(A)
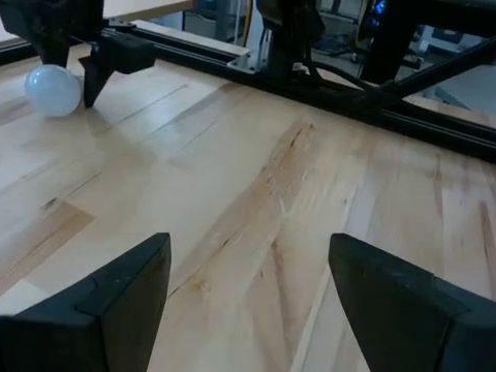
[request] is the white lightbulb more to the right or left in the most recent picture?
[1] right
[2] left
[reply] 2
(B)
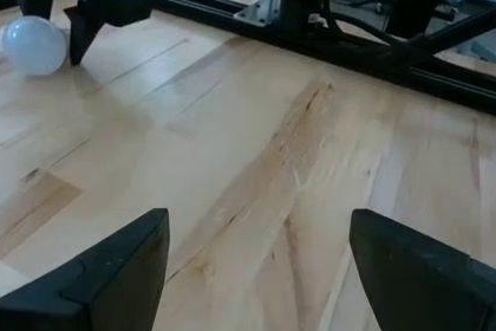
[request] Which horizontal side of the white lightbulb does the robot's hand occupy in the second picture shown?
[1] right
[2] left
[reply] 1
